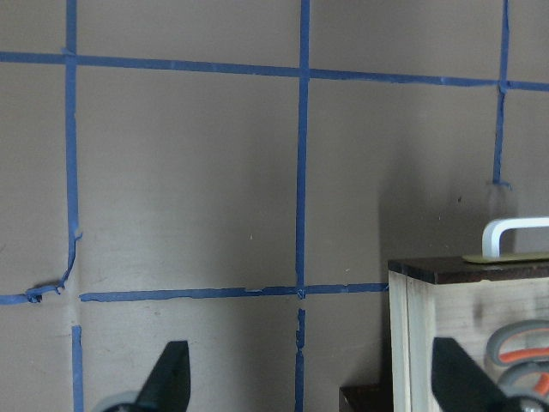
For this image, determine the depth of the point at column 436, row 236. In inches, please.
18.8in.
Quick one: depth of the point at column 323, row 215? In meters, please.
0.447m.
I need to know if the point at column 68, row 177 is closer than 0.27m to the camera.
No.
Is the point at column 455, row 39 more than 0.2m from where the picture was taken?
Yes.
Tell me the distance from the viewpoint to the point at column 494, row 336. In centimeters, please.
40.7cm.
